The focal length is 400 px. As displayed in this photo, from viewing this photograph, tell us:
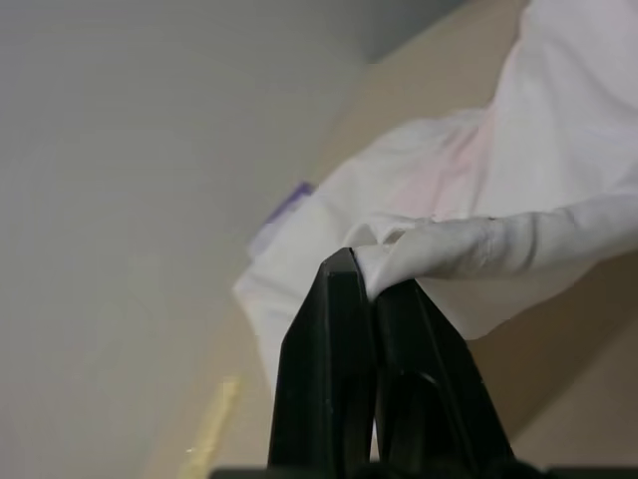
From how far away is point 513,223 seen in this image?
0.271ft

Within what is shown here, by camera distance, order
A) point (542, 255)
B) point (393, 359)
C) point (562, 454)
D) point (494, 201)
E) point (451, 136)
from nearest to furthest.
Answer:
point (393, 359) → point (542, 255) → point (562, 454) → point (494, 201) → point (451, 136)

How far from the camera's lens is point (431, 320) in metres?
0.067

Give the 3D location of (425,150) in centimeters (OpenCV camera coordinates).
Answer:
(9.5, -8.1, 34.9)

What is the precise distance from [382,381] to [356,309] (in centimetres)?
1.2

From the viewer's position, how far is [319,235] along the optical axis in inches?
14.05

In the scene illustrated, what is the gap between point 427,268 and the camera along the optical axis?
0.076 meters

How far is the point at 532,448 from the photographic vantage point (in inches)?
7.31

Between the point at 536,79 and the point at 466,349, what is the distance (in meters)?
0.232

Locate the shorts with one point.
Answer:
(558, 150)

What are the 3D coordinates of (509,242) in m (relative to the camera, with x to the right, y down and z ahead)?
(0.039, 0.000, 0.080)

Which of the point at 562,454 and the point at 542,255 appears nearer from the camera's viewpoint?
the point at 542,255

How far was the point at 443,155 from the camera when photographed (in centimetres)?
31.2

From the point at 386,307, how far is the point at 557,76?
0.743 ft

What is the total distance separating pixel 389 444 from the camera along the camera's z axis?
0.219 feet

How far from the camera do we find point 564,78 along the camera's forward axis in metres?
0.218

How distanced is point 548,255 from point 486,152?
18.5 centimetres

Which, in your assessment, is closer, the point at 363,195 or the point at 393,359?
the point at 393,359
